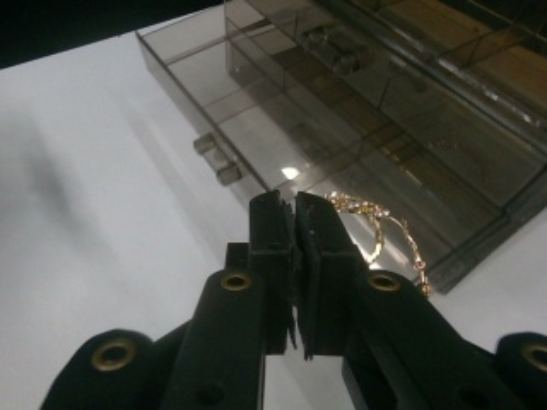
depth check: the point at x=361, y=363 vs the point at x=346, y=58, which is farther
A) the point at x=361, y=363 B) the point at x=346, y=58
B
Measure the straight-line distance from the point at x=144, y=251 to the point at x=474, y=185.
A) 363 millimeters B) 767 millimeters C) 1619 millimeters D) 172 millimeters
D
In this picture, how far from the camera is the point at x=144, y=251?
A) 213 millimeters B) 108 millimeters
A
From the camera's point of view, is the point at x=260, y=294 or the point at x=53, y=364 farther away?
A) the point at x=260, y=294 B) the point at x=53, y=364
B
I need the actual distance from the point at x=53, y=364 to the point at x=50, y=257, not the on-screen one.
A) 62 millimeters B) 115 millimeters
A
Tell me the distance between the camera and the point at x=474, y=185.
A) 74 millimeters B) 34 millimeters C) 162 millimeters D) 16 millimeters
C
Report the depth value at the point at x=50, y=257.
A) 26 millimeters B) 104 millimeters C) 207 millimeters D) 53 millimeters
C
